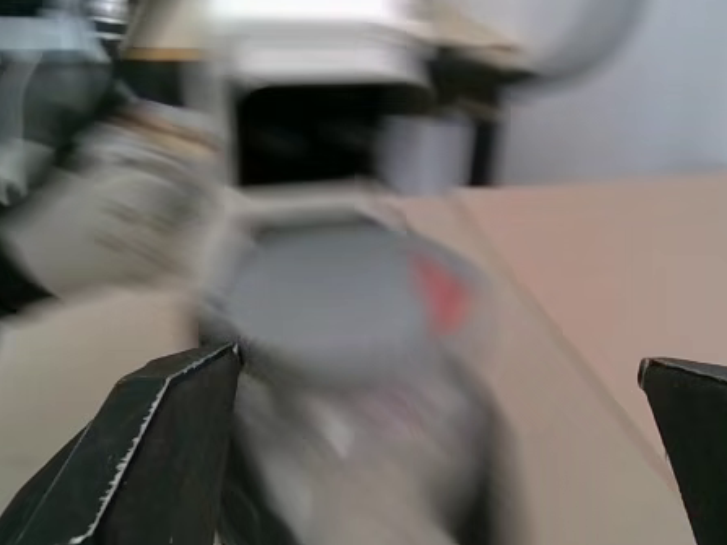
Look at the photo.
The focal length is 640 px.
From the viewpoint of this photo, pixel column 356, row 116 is 14.9 cm away.
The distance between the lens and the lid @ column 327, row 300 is 12.2 cm.
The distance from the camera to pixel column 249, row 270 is 13.8 cm.
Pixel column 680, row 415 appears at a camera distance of 8.9 cm.
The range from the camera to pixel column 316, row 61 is 13.9 cm.
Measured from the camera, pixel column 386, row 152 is 15.8 cm away.
